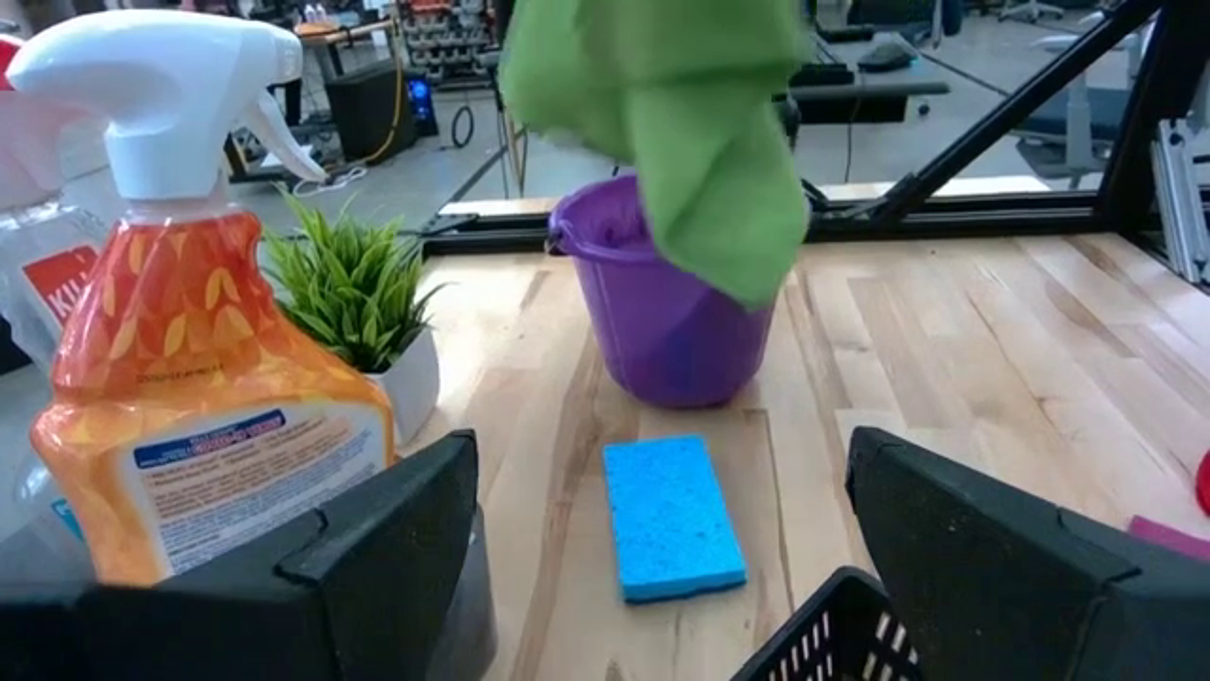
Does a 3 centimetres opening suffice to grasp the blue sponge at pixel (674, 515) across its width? No
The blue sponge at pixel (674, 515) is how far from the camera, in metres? 0.331
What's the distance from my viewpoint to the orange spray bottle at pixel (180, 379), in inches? 7.9
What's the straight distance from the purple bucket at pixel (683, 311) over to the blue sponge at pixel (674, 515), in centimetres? 11.6
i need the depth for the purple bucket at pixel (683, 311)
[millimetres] 360
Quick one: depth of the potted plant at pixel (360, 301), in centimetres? 36.4
